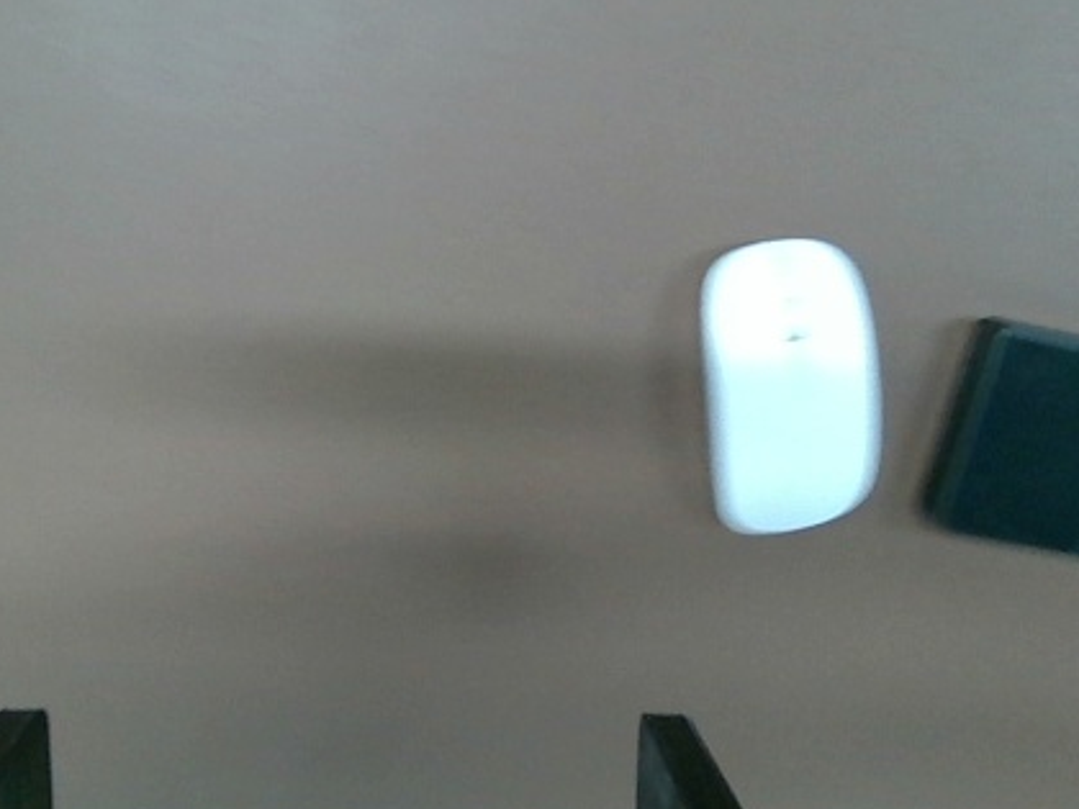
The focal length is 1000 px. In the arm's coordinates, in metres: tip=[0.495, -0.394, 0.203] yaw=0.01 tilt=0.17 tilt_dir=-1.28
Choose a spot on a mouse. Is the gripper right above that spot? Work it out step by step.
Mouse: at (792, 383)
Going straight down, the gripper lands at: (352, 382)
Error right in the image ~ 0.157 m
Error up in the image ~ 0.001 m
Image right, in the arm's axes = (cos(yaw), sin(yaw)) = (cos(0.01), sin(0.01)) = (1.000, 0.010)
Image up, in the arm's axes = (-sin(yaw), cos(yaw)) = (-0.010, 1.000)
Move = error right * image right + error up * image up = 0.157 * (1.000, 0.010) + 0.001 * (-0.010, 1.000) = (0.157, 0.003) m
New position = tip + move = (0.495, -0.394) + (0.157, 0.003) = (0.652, -0.391) m
Length of the move = sqrt(0.157**2 + 0.003**2) = 0.157 m
Lined up (within 0.02 m)? 0.157 >= 0.02, so no
